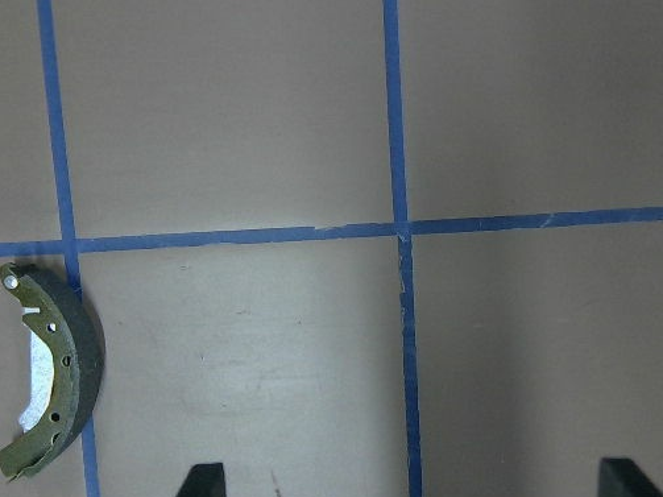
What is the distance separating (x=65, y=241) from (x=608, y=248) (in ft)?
1.281

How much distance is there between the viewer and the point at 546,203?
1.407 ft

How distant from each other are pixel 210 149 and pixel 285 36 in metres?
0.095

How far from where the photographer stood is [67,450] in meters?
0.464

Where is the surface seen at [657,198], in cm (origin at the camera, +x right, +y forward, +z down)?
(23.1, 42.4, -3.6)

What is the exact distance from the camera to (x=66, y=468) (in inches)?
18.32

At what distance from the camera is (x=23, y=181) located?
0.448 m

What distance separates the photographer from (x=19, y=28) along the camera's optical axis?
43.9 centimetres

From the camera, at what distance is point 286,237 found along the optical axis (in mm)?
441

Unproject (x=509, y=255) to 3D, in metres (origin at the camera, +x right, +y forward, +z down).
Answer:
(0.128, 0.434, 0.005)

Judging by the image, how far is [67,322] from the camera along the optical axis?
1.412 ft

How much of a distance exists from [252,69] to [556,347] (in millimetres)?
295

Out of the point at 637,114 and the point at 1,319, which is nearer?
the point at 637,114

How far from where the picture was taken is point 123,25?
435 millimetres

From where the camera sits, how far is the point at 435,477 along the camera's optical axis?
0.451 m

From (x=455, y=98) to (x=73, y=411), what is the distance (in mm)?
349

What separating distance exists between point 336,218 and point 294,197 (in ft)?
0.110

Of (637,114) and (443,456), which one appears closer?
(637,114)

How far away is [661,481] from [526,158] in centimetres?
26.1

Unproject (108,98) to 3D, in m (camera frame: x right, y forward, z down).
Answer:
(-0.157, 0.440, -0.106)
